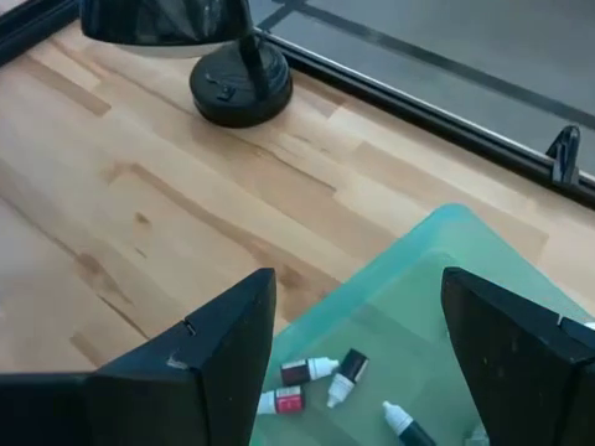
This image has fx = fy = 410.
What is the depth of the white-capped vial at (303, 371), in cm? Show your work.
Actual size ≈ 4.9 cm
Edge pixels: (282, 376), (338, 364)
Size in the image = √((338 - 282)² + (376 - 364)²) = 57 px
Distance = focal length · actual size / size in the image = 410 · 4.9 / 57 = 35.2 cm
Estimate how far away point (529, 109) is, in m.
1.70
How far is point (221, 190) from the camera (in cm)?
45.1
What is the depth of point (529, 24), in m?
1.98
